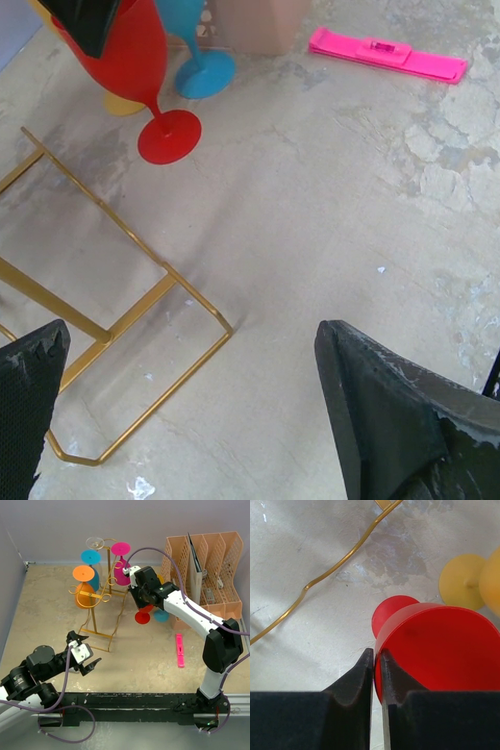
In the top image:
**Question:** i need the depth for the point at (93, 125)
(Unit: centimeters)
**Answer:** 52.9 centimeters.

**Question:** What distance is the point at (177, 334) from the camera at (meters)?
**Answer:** 0.381 meters.

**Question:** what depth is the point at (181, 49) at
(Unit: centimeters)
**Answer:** 55.0 centimeters.

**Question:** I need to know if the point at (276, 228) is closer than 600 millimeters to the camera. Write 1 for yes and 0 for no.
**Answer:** 1

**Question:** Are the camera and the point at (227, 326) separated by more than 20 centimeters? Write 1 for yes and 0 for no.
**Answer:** 1

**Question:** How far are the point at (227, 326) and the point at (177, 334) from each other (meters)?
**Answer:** 0.052 meters.

